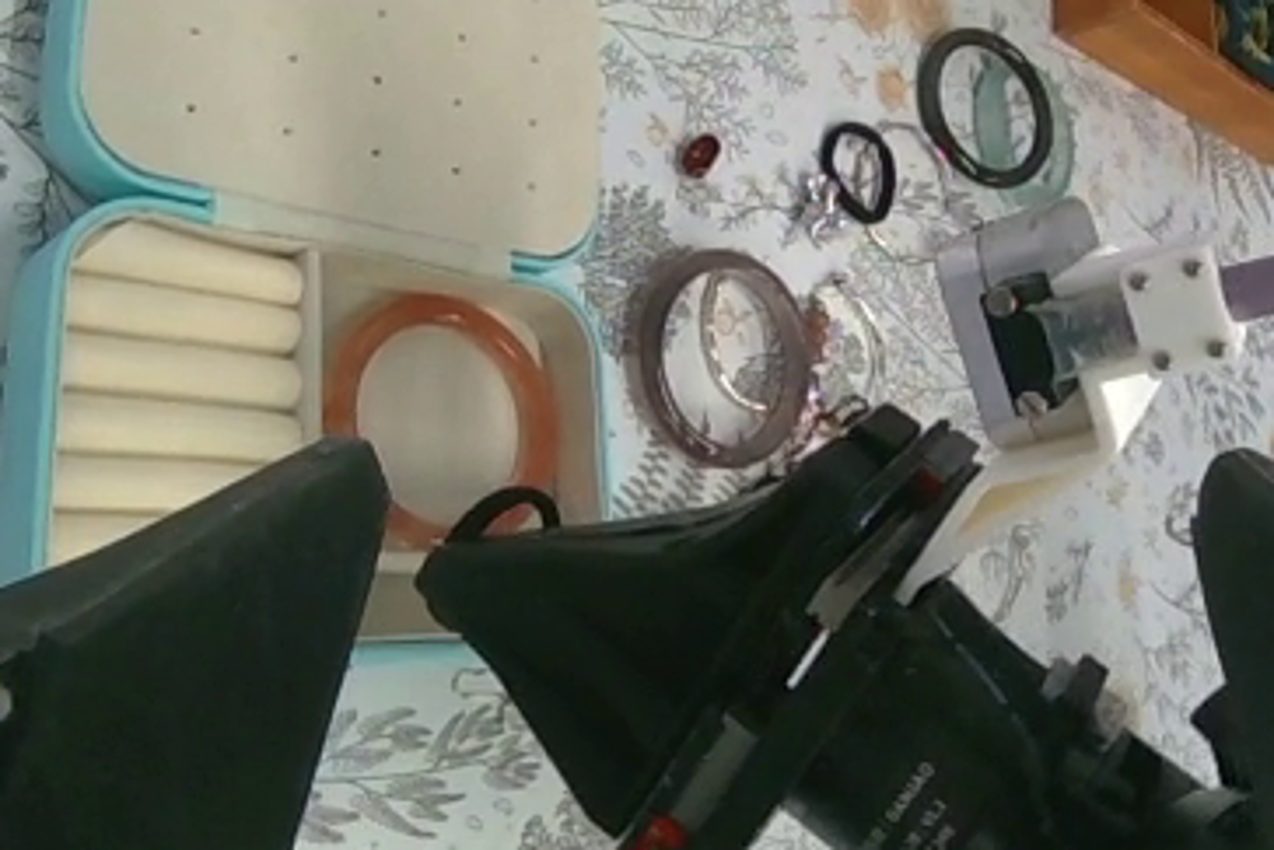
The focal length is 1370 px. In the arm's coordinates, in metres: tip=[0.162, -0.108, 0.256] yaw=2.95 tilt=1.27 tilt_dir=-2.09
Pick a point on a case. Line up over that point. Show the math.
Case: pixel (313, 61)
Where the gripper would land: (10, 566)
Offset right in the picture: about 0.048 m
Offset up in the picture: about 0.135 m
Picture right, in the arm's axes = (cos(yaw), sin(yaw)) = (cos(2.95), sin(2.95)) = (-0.982, 0.190)
Picture up, in the arm's axes = (-sin(yaw), cos(yaw)) = (-0.190, -0.982)
Move = offset right * picture right + offset up * picture up = 0.048 * (-0.982, 0.190) + 0.135 * (-0.190, -0.982) = (-0.073, -0.123) m
Goal = tip + move = (0.162, -0.108) + (-0.073, -0.123) = (0.089, -0.231) m
Length of the move = sqrt((-0.073)^2 + (-0.123)^2) = 0.143 m
Lined up to begin with (within 0.02 m)? 0.143 >= 0.02, so no
